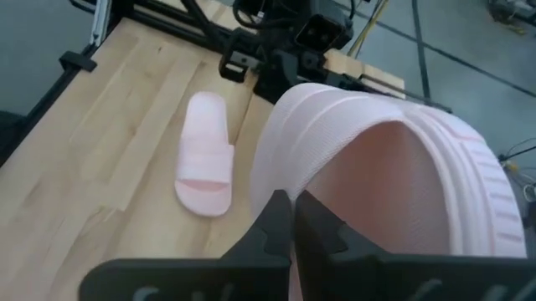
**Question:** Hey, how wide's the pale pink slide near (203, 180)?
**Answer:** 9.5 cm

